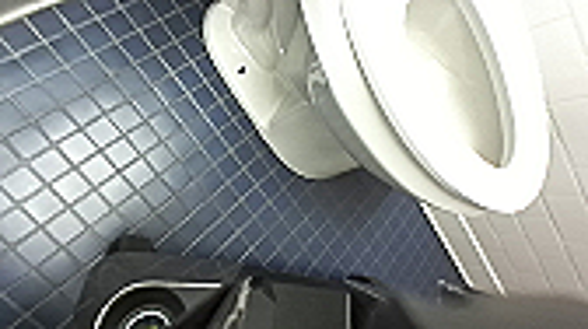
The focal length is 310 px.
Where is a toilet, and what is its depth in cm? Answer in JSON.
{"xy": [383, 85], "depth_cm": 36.6}
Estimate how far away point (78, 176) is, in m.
0.58
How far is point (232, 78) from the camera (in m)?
0.68
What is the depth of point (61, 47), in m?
0.59
